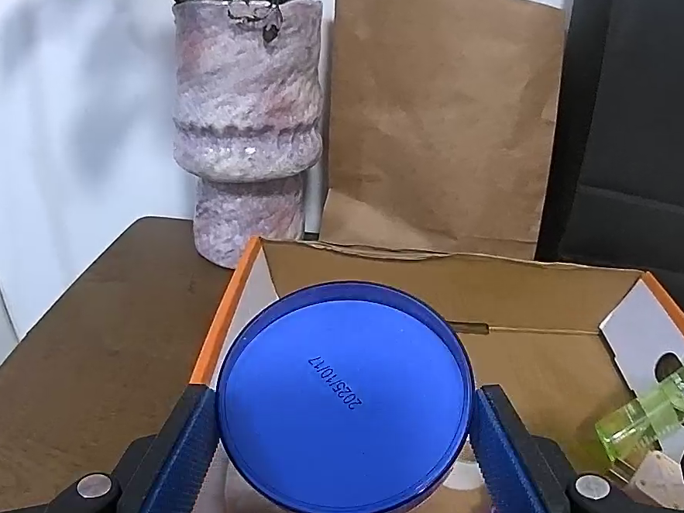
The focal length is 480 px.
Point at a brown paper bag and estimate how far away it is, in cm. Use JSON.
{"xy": [439, 123], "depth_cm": 38.3}
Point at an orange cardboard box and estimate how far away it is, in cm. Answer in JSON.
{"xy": [540, 301], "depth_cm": 36.2}
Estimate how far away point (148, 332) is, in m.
0.347
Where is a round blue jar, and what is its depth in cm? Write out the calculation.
Location: (346, 404)
Endpoints: (218, 378), (468, 428)
Size in the image = sqrt((468 - 218)**2 + (428 - 378)**2) = 255 px
Actual size ~ 6.2 cm
Depth = focal length * actual size / size in the image = 480 * 6.2 / 255 = 11.7 cm
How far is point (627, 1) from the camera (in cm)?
27.1
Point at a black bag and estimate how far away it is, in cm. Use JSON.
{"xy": [679, 123], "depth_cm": 30.5}
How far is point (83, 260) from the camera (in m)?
0.592
